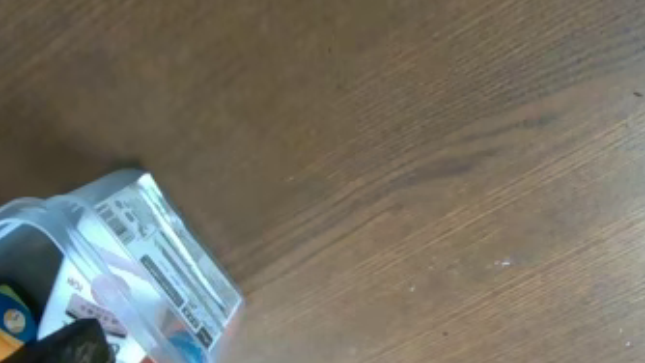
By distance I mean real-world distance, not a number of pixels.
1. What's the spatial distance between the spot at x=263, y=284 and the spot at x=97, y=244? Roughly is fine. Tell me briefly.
Somewhere around 11 centimetres.
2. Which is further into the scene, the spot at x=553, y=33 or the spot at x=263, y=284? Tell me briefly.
Looks like the spot at x=263, y=284.
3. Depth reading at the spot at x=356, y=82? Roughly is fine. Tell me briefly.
About 34 centimetres from the camera.
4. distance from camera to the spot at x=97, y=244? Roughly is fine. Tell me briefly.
Roughly 31 centimetres.
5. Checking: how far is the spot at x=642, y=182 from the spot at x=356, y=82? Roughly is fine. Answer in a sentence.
They're about 17 centimetres apart.
